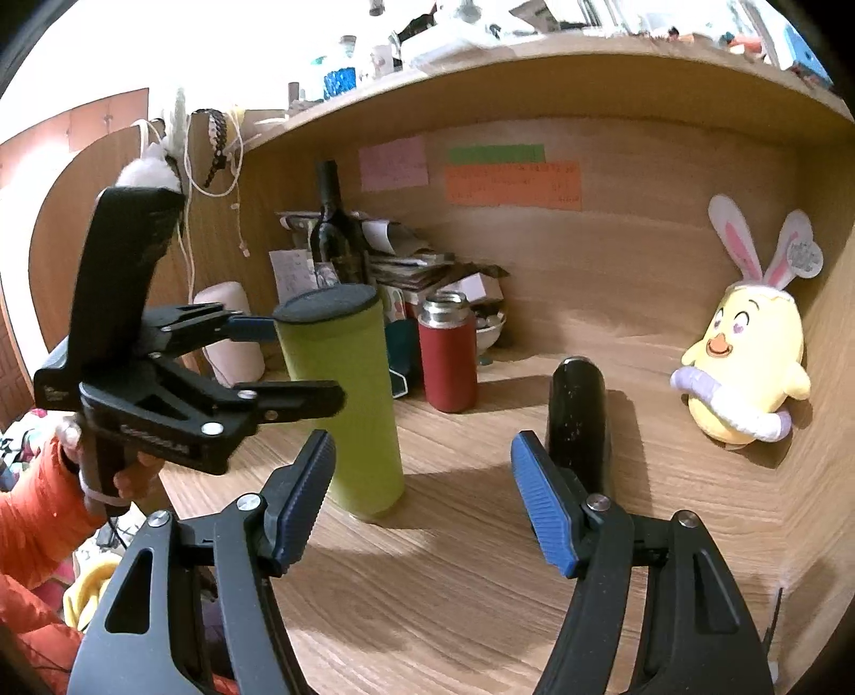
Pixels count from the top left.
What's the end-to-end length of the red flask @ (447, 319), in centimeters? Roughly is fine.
Roughly 13 centimeters

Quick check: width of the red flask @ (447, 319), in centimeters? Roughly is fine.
Roughly 6 centimeters

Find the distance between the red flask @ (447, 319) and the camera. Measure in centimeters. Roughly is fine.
Roughly 33 centimeters

